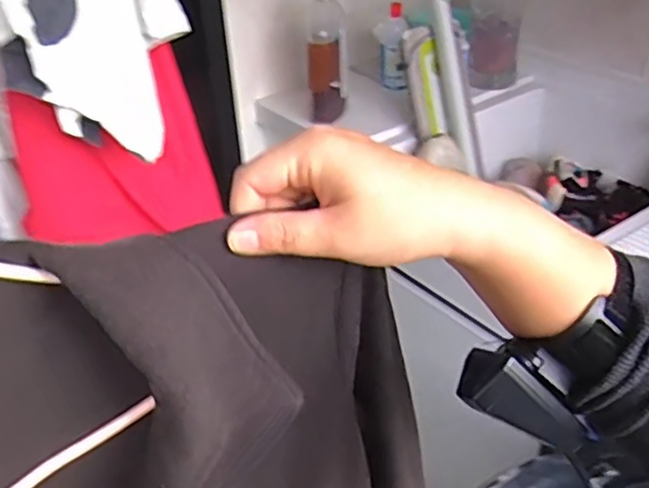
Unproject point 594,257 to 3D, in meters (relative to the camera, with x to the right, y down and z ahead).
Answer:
(0.134, 0.007, 0.330)

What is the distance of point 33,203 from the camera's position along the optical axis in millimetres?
793

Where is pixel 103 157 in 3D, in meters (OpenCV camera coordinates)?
(-0.268, -0.105, 0.811)

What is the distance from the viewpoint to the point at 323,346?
1.256 feet

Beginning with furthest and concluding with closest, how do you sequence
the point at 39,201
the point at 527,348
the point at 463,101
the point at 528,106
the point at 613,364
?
the point at 528,106 > the point at 463,101 > the point at 39,201 > the point at 527,348 > the point at 613,364

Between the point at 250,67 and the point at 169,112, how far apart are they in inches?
25.53

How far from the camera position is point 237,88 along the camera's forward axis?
144.7cm

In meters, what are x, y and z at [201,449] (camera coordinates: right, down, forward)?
(-0.056, 0.094, 0.304)

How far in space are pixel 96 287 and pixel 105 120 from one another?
49.5 centimetres

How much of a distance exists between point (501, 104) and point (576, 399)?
1.299 m

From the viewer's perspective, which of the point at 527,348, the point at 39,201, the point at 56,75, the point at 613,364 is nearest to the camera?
the point at 613,364

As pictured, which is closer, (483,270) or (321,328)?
(483,270)

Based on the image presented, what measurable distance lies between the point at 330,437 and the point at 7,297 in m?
0.242

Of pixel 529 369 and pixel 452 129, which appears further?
pixel 452 129

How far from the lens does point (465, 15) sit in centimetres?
145.0

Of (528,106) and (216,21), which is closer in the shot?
(216,21)

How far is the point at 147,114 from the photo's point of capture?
74.1 cm

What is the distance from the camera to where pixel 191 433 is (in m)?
0.296

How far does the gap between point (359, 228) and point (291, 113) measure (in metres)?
1.195

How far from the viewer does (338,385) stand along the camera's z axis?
1.344 feet

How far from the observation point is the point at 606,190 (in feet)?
4.265

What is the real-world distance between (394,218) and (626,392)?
0.466 ft

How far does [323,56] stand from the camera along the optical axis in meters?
1.281
